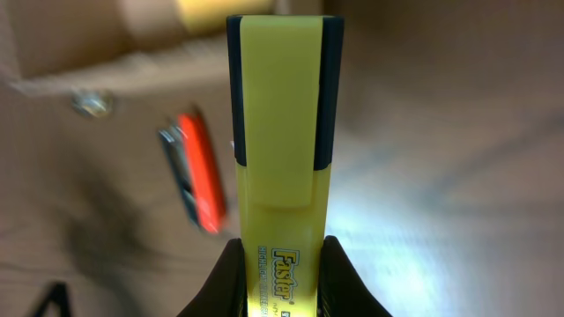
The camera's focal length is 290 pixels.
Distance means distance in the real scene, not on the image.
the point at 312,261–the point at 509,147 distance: 18.7 centimeters
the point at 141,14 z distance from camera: 25.8 centimeters
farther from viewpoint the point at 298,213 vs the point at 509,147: the point at 509,147
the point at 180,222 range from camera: 28.7 centimeters
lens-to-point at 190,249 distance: 28.9 centimeters
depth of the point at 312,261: 7.7 centimeters
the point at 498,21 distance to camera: 17.9 centimeters
